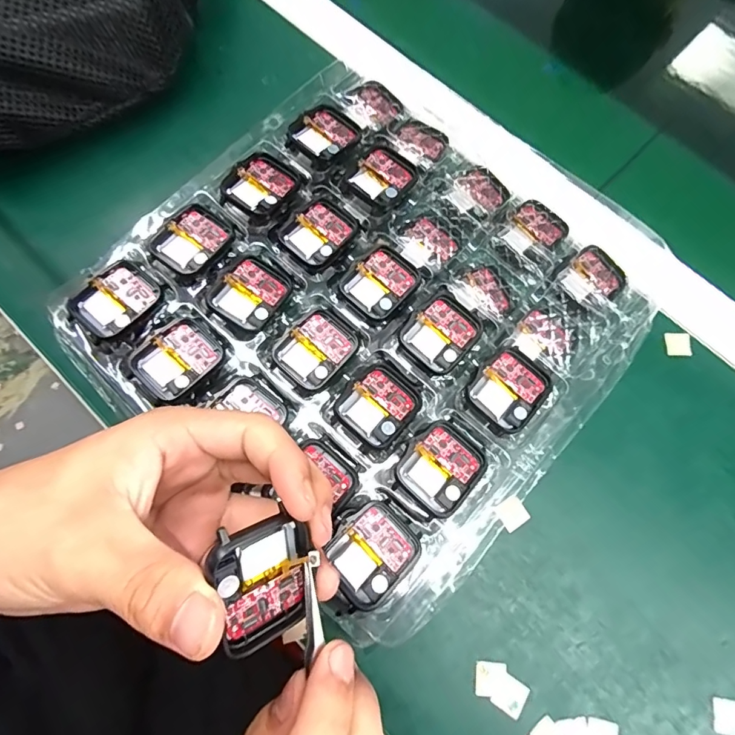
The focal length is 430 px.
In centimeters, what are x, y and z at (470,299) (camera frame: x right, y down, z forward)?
(6.3, -4.1, 26.5)

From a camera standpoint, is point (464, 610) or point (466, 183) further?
point (466, 183)

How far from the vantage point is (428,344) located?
0.827 ft

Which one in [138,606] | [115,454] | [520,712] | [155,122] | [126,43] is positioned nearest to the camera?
[138,606]

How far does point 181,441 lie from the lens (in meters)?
0.17

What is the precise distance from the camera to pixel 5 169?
283mm

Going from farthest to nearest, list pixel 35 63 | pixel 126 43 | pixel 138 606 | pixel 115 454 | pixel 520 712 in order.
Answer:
pixel 126 43 > pixel 35 63 > pixel 520 712 > pixel 115 454 > pixel 138 606

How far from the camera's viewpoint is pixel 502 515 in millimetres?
248

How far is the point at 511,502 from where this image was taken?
9.83 inches

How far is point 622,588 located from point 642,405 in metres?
0.11

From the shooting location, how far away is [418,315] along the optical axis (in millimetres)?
255

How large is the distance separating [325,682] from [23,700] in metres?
0.26

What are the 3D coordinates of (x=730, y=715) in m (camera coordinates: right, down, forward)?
(0.186, 0.179, 0.222)

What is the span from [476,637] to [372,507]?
9.1 centimetres

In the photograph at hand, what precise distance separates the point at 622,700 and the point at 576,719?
1.03 inches

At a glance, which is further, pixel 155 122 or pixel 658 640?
pixel 155 122

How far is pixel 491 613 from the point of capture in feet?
0.76

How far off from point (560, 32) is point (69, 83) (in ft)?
2.75

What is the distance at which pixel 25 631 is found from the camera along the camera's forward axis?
29.5 cm

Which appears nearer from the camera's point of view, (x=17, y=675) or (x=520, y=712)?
(x=520, y=712)

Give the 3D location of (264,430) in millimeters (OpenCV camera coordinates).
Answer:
(-40, 24, 167)

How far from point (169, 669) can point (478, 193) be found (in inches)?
15.75

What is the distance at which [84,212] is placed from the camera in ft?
0.98
